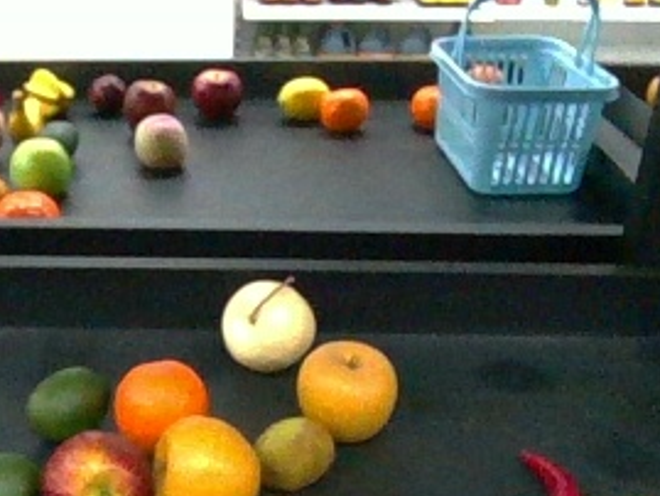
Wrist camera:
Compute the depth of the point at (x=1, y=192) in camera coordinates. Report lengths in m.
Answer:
The depth is 1.173 m.
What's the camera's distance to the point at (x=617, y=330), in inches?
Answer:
The point at (x=617, y=330) sits about 40.7 in away.
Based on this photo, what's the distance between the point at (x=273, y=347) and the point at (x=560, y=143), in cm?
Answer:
Looks like 63.9 cm.
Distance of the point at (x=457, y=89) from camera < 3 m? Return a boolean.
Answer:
True
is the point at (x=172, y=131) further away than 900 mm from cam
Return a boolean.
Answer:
True
